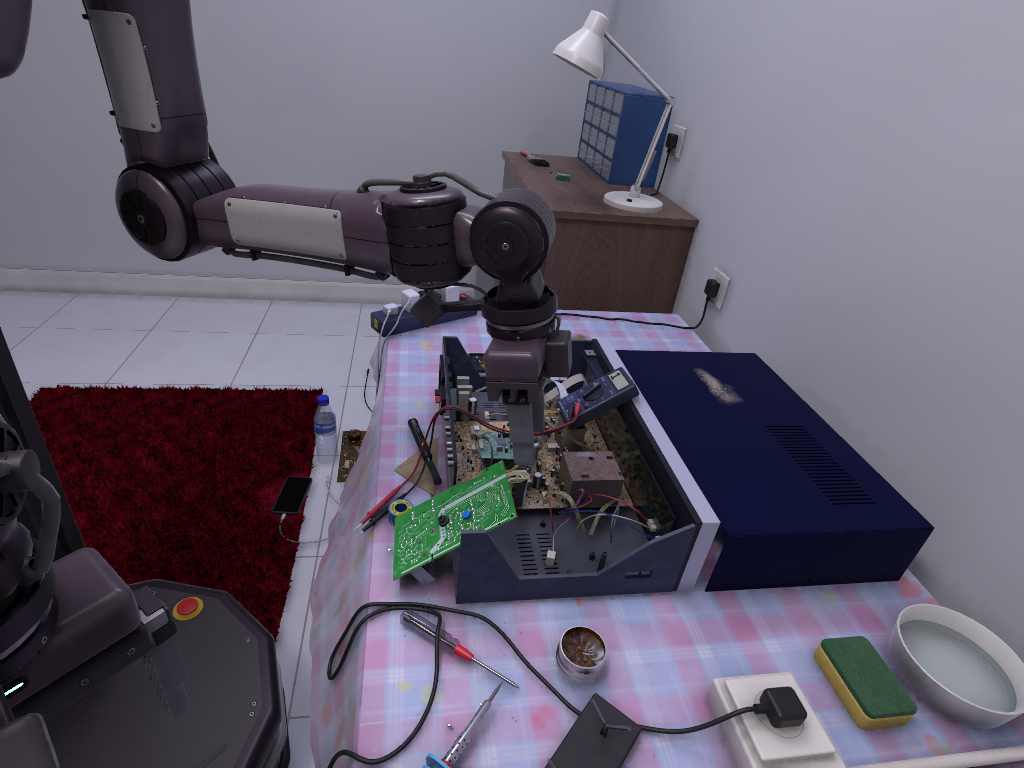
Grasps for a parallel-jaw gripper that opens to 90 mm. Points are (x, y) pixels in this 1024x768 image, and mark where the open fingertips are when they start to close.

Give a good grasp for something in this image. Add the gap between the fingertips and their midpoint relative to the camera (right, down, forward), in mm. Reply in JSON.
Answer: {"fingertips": [[548, 647], [611, 672]], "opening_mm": 77, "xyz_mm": [80, 325, 675]}

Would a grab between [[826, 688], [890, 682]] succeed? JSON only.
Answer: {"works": true}

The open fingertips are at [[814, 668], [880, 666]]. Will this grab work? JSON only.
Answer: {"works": true}

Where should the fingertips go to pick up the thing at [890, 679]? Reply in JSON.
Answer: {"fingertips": [[842, 711], [913, 721]]}

